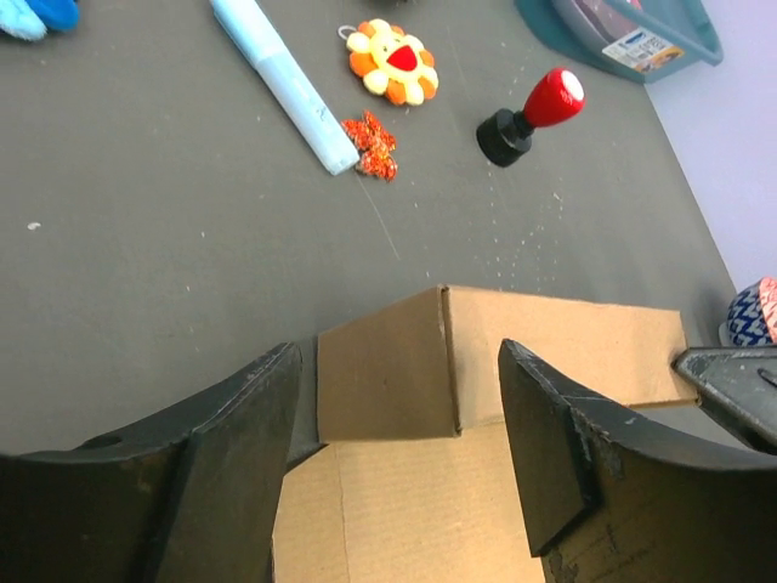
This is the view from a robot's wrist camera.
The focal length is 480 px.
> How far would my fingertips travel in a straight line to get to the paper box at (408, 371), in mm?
23 mm
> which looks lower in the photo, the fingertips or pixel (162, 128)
The fingertips
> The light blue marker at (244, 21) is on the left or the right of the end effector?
Left
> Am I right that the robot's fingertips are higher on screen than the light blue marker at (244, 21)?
No
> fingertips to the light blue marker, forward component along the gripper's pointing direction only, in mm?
195 mm
